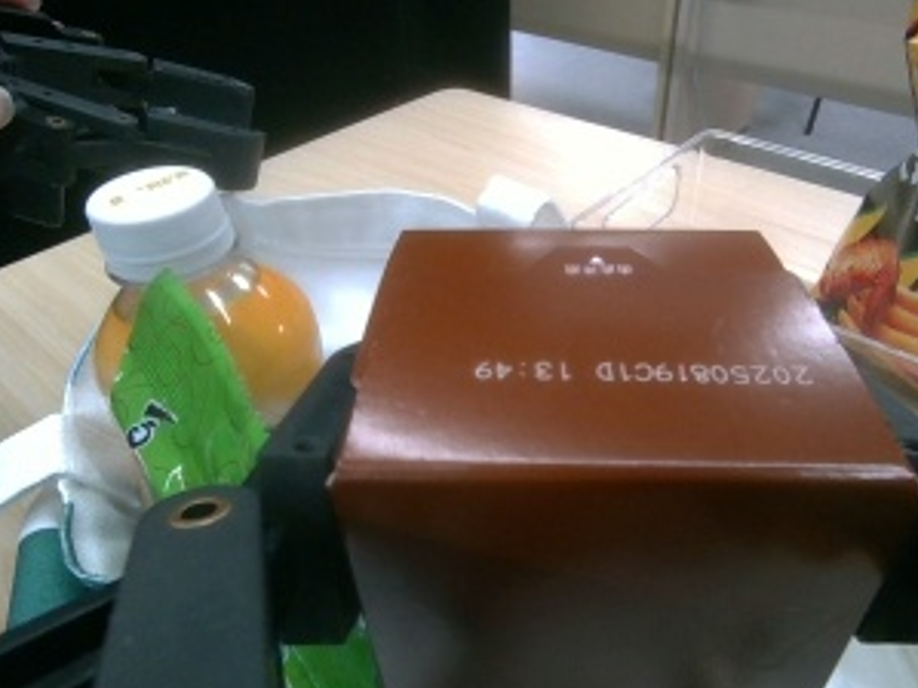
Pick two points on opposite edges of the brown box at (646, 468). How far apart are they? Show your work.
Real size ≈ 5.6 cm
Edges: (336, 468), (910, 468)
Size in pixels = 910 - 336 = 574 px
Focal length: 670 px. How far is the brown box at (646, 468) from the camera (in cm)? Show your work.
Depth = focal length × real size / size in pixels = 670 × 5.6 / 574 = 6.5 cm
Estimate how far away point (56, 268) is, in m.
0.438
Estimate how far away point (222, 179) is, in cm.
24.4
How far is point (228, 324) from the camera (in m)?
0.165
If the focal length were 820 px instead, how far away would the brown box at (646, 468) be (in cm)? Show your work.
Depth = focal length × real size / size in pixels = 820 × 5.6 / 574 = 8.0 cm
